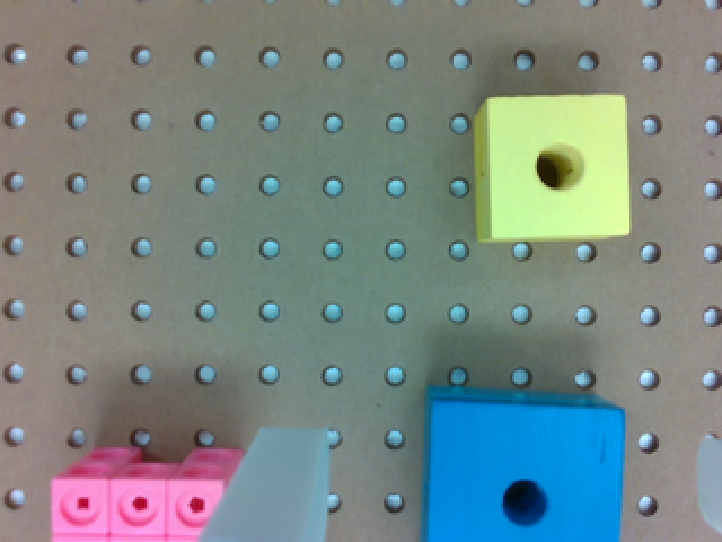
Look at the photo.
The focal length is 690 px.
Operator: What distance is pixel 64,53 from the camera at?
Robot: It's about 276 mm away.
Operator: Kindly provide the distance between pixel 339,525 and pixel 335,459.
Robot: 26 mm
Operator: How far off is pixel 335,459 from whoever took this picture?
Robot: That's 277 mm.
